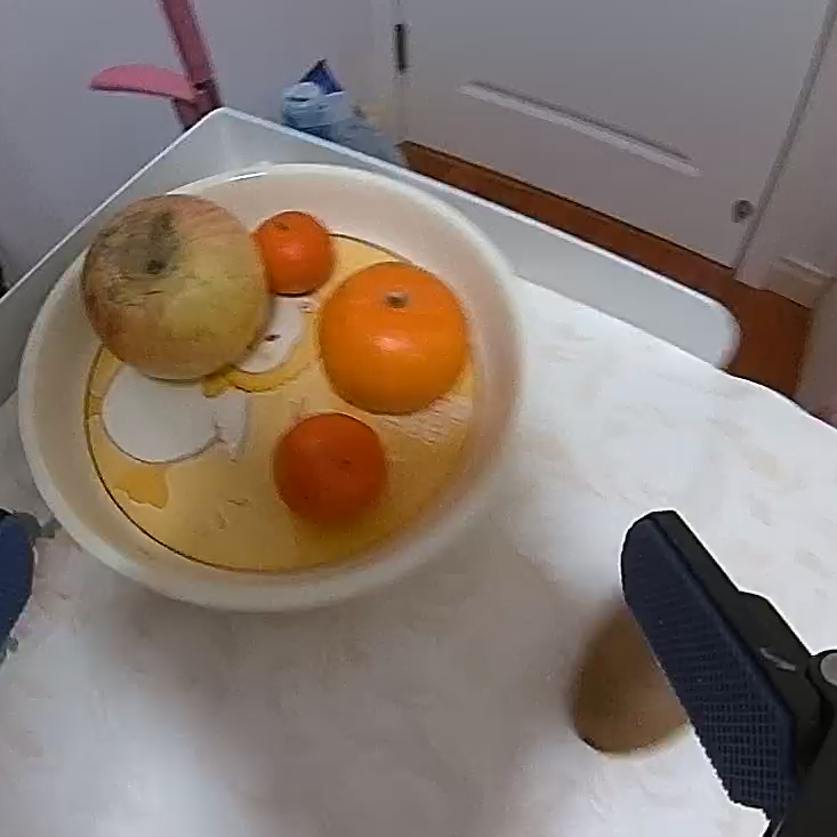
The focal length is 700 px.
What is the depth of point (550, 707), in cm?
19.5
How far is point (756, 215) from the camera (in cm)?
108.2
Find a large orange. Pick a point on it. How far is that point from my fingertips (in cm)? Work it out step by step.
Where the fingertips would meet: at (328, 512), depth: about 12.9 cm
Large orange: at (392, 326), depth: about 23.5 cm
Ahead = object depth - fingertip depth = 23.5 - 12.9 = 10.6 cm
Right of the fingertips: about 2.2 cm
Down from the fingertips: about -3.4 cm
Total distance = sqrt(ahead^2 + right^2 + down^2) = sqrt(10.6^2 + 2.2^2 + (-3.4)^2) = 11.3 cm
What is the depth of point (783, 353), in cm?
108.2
